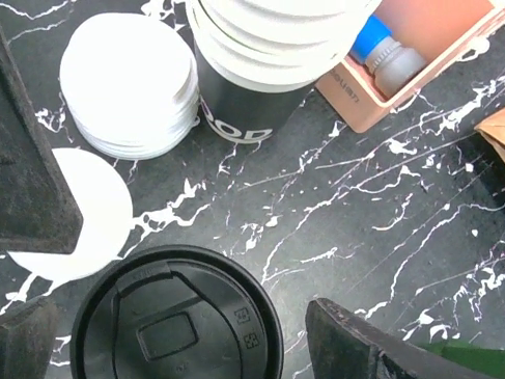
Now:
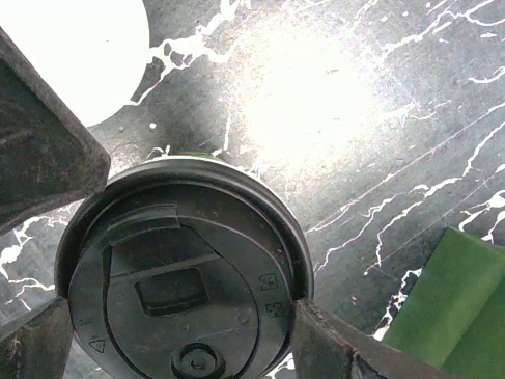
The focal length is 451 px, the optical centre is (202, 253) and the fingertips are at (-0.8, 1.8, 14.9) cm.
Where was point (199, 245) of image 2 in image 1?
[187, 290]
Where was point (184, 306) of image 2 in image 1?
[177, 350]
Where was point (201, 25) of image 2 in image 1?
[171, 201]
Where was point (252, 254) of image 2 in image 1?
[227, 293]
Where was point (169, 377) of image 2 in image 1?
out of view
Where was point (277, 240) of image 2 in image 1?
[244, 292]
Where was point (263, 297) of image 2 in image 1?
[241, 330]
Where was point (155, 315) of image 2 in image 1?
[154, 359]
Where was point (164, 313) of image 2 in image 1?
[162, 356]
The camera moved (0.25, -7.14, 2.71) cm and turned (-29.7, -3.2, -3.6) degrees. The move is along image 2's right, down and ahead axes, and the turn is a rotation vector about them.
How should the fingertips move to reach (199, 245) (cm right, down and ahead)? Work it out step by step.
In image 1: (187, 290)
Lens distortion: small
Corrected for the turn = (187, 290) rotated by (29.7, 3.2, 3.6) degrees = (218, 42)
Shift in y = 42 - 245 = -203 px
Pixels from centre = 42 - 253 = -211 px
Depth = (focal length · move down - pixels from centre · move ahead) / shift = (451 · (-7.14) - (-211) · 2.71) / (-203) = (-3220.14 - (-571.81)) / (-203) = -2648.33 / (-203) = 13.0 cm
Right of the camera = (x - centre x) · depth / focal length = (199 - 202) · 13.0 / 451 = -0.1 cm
Down from the camera = (y - centre y) · depth / focal length = (245 - 253) · 13.0 / 451 = -0.2 cm
Offset = (right, down, depth) - fingertips = (-0.1, -0.2, 13.0) - (-0.8, 1.8, 14.9) = (0.7, -2.0, -1.9) cm
Would closing now pinch that exact spot? no
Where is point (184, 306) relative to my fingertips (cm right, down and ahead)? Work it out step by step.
In image 1: (177, 350)
Lens distortion: small
Corrected for the turn = (177, 350) rotated by (29.7, 3.2, 3.6) degrees = (204, 109)
Shift in y = 109 - 306 = -197 px
Pixels from centre = 109 - 253 = -144 px
Depth = (focal length · move down - pixels from centre · move ahead) / shift = (451 · (-7.14) - (-144) · 2.71) / (-197) = (-3220.14 - (-390.24)) / (-197) = -2829.9 / (-197) = 14.4 cm
Right of the camera = (x - centre x) · depth / focal length = (184 - 202) · 14.4 / 451 = -0.6 cm
Down from the camera = (y - centre y) · depth / focal length = (306 - 253) · 14.4 / 451 = 1.7 cm
Offset = (right, down, depth) - fingertips = (-0.6, 1.7, 14.4) - (-0.8, 1.8, 14.9) = (0.2, -0.1, -0.5) cm
Would closing now pinch that exact spot? yes
